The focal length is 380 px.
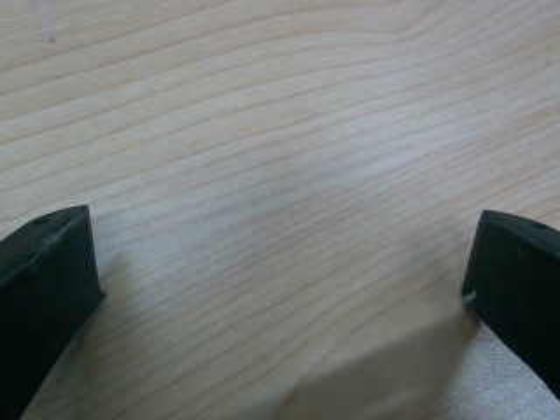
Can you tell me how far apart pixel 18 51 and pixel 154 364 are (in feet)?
0.420

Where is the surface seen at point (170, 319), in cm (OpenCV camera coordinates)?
(-3.3, 3.3, 11.1)

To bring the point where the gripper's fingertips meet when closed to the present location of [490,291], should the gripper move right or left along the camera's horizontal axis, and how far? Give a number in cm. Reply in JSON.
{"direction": "right", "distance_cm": 5.0}

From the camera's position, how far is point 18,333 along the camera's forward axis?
0.059 metres

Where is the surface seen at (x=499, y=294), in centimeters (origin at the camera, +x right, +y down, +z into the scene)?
(4.9, 1.9, 9.0)

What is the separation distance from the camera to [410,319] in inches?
4.78

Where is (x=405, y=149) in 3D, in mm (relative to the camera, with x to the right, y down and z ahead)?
(45, -22, 143)

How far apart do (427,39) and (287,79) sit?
6.4 cm

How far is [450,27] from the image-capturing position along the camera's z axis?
0.166m

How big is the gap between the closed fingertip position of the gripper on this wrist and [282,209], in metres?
0.016

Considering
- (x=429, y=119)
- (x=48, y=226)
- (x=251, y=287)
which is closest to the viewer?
(x=48, y=226)

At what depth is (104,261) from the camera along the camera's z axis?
11.4 centimetres

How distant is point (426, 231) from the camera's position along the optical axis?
13.2cm

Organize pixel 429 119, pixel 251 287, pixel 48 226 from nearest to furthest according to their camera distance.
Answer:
pixel 48 226 < pixel 251 287 < pixel 429 119

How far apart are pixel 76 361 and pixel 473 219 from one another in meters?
0.135

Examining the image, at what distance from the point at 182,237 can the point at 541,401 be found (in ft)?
0.386

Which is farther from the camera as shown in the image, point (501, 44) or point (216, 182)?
point (501, 44)

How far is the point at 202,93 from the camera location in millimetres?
140

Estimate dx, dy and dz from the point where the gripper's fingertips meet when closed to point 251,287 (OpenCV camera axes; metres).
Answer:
(-0.008, 0.017, 0.004)

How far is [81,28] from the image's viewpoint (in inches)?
5.68

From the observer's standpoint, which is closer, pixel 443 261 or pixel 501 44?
pixel 443 261

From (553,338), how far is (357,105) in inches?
3.82

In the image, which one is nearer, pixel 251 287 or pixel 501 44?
pixel 251 287

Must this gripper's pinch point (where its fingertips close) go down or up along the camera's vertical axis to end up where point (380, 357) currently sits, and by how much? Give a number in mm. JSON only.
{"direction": "down", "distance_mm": 37}

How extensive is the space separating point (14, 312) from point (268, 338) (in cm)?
7.1

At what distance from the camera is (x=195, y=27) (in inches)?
5.94

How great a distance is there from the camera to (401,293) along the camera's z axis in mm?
124
